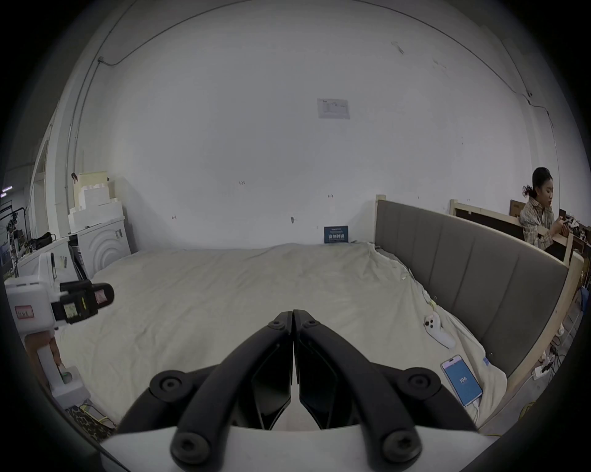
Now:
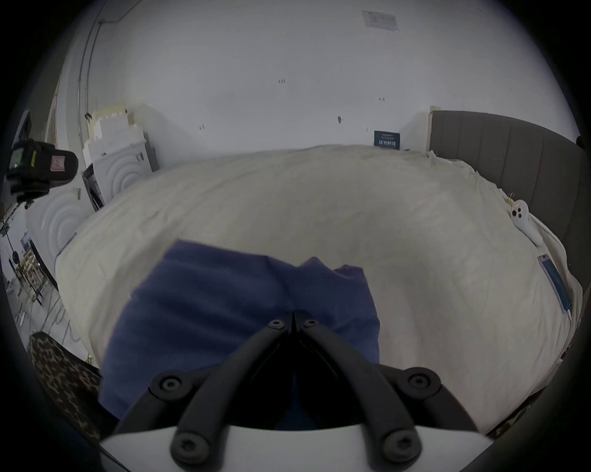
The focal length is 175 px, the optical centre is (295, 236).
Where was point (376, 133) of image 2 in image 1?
[325, 229]
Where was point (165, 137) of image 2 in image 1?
[141, 218]
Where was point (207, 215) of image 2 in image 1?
[183, 345]
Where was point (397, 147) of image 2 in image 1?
[345, 240]
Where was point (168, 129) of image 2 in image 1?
[144, 211]
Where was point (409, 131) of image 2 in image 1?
[357, 222]
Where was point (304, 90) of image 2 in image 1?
[261, 193]
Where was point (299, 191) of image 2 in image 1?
[242, 330]
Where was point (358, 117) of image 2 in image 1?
[308, 217]
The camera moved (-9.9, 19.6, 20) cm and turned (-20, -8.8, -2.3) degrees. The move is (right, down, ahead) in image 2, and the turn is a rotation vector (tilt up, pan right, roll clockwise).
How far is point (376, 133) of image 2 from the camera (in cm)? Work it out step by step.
In image 1: (325, 229)
Lens distortion: too large to triangulate
Estimated depth ≈ 89.7 cm
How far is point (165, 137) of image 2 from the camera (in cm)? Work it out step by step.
In image 1: (141, 218)
Lens distortion: too large to triangulate
Estimated depth ≈ 107.5 cm
